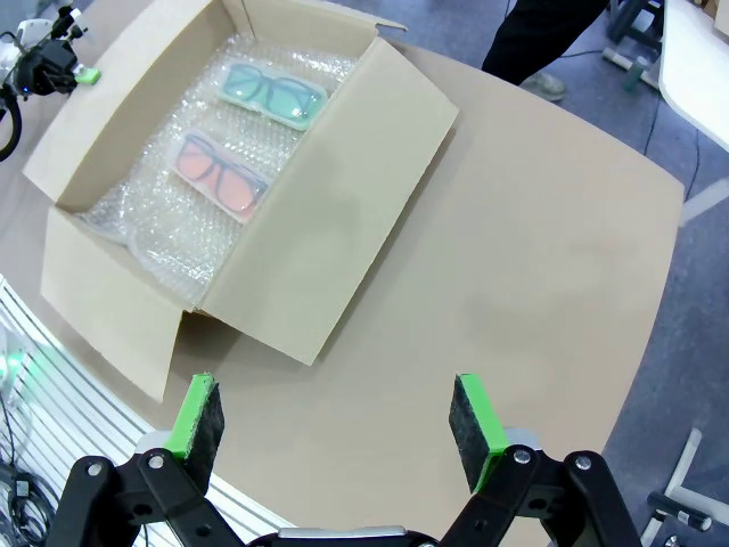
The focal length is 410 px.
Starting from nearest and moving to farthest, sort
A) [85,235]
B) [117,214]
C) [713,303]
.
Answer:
1. [85,235]
2. [117,214]
3. [713,303]

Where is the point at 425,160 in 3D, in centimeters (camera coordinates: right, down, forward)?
(6.6, -13.4, 43.7)

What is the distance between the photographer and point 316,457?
1.344 feet

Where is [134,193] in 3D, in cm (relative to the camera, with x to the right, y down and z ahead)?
(-30.8, -11.8, 48.4)

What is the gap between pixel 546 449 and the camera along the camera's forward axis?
39.1 centimetres

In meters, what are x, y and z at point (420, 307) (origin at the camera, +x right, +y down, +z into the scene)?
(0.059, 0.027, 0.433)

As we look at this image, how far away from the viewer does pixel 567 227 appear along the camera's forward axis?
438mm

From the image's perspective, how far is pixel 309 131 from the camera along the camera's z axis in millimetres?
380

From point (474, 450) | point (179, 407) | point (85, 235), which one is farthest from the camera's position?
point (179, 407)

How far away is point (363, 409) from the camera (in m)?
0.416

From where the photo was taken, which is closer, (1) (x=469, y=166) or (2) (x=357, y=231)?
(2) (x=357, y=231)

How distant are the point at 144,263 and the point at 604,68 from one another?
6.406ft

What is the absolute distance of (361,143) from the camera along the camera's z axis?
40.2 cm

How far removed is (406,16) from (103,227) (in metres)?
1.699

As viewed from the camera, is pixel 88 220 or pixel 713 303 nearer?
pixel 88 220

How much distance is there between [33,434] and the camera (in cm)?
43.6

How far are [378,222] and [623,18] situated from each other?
6.125 feet

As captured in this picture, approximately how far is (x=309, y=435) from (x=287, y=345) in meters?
0.105

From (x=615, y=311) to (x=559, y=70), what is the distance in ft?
5.059

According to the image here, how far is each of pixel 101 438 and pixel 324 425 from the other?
0.305m

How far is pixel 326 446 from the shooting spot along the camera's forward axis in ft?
1.350

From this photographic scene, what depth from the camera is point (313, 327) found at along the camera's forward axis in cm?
40.4

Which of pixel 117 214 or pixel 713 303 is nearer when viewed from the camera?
pixel 117 214
